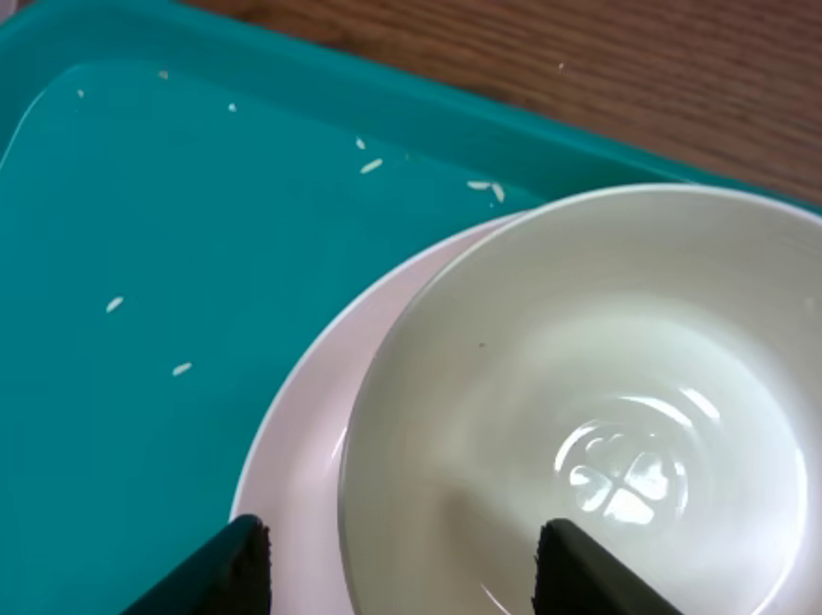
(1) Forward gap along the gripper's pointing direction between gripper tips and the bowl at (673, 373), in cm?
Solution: 5.1 cm
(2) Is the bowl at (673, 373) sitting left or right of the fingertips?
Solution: Right
